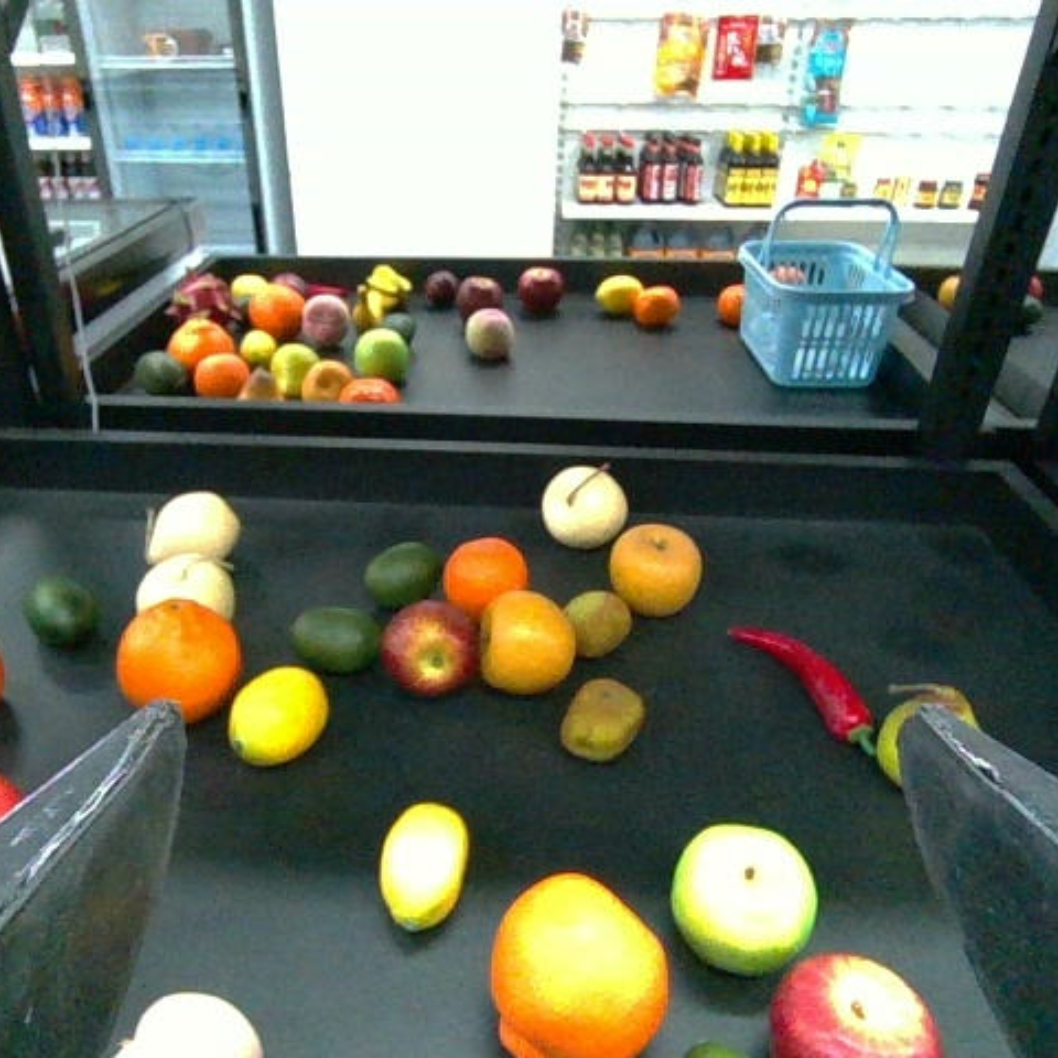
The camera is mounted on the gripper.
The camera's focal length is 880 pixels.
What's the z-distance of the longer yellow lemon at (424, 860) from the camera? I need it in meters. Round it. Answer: around 0.56 meters
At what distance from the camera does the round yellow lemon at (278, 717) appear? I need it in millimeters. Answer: around 655 millimeters
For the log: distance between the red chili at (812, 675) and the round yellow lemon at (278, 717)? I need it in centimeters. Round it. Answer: around 44 centimeters
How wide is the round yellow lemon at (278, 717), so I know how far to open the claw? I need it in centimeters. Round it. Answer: around 8 centimeters
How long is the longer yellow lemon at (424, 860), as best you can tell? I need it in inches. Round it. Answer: around 3 inches
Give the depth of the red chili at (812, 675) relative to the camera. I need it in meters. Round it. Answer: around 0.73 meters
